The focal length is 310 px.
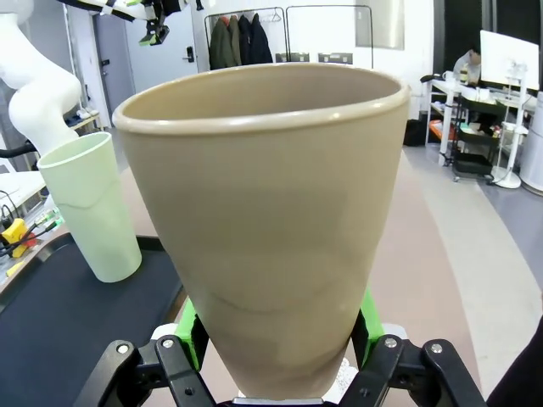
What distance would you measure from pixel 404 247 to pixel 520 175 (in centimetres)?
274.4

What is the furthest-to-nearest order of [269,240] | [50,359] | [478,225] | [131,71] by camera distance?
[131,71], [478,225], [50,359], [269,240]

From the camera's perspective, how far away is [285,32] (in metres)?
3.286

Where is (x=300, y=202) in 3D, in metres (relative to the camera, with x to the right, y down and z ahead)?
(0.006, -0.003, 0.064)

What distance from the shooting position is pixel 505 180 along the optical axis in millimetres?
2056

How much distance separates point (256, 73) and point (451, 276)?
0.296 meters

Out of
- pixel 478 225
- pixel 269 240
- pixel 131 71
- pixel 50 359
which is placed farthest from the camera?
pixel 131 71

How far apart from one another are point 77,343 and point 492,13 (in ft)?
15.412

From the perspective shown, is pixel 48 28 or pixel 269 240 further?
pixel 48 28

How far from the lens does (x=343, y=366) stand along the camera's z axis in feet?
0.730

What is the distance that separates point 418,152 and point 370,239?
3.053 m

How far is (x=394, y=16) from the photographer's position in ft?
9.719

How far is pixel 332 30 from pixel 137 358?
3930mm

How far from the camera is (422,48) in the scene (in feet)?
10.184

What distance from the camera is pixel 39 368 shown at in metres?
0.216

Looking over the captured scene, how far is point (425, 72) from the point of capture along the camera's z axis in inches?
128.39

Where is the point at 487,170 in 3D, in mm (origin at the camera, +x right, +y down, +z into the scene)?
(1812, -373, 2135)

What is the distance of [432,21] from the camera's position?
289.4 cm

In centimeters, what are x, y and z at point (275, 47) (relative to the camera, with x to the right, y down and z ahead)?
(3.2, -206.1, 340.8)

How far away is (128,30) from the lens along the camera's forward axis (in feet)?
10.775

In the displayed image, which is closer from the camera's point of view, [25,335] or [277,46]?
[25,335]

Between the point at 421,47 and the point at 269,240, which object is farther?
the point at 421,47

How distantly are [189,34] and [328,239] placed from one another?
398.4 centimetres
